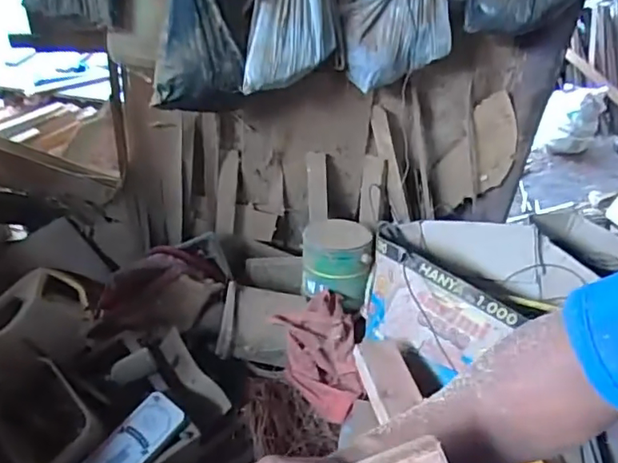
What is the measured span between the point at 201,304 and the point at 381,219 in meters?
0.591

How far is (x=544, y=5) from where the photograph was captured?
48.95 inches

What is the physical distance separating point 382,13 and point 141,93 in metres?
0.591

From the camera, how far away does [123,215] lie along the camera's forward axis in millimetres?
1538

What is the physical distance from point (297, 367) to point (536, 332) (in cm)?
91.0

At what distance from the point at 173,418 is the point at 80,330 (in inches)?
16.32

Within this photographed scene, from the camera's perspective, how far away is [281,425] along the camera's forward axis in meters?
1.297

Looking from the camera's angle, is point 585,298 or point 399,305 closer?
point 585,298

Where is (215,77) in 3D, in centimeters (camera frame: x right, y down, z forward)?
(-20.1, -33.2, 118.4)

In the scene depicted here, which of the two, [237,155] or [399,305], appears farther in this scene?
[237,155]

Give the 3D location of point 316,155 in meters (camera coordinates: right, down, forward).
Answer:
(0.020, -0.209, 1.514)

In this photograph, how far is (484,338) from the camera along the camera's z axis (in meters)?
1.172

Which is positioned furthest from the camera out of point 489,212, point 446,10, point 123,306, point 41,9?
point 489,212

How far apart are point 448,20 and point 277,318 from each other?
798mm

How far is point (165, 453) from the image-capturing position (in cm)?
113.6

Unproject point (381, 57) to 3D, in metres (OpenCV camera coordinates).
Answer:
(0.167, -0.400, 1.274)

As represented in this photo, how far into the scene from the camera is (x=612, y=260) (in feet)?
4.887

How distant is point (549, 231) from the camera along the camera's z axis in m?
1.449

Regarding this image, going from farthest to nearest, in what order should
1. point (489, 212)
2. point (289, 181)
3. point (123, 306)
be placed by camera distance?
point (489, 212)
point (289, 181)
point (123, 306)

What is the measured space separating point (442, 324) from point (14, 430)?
0.947 meters

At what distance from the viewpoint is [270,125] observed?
57.05 inches

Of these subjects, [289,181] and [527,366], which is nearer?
[527,366]

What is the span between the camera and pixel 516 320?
1.137 metres
